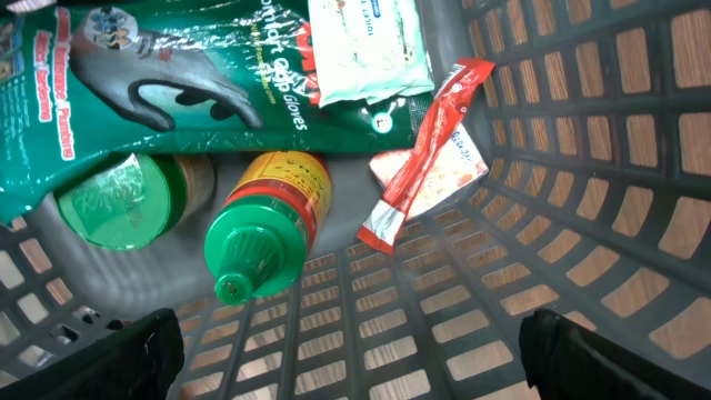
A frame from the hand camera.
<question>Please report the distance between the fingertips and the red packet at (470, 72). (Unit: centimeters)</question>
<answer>20.8</answer>
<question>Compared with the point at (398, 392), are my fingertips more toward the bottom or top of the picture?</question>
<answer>top</answer>
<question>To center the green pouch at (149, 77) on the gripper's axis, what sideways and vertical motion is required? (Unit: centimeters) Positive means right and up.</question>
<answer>-12.4, 4.4</answer>
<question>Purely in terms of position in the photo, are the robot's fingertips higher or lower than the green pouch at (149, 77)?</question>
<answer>lower</answer>
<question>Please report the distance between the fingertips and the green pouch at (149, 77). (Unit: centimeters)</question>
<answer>20.4</answer>
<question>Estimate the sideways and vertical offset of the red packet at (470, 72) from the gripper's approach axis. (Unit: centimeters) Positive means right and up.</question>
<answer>7.8, 4.3</answer>
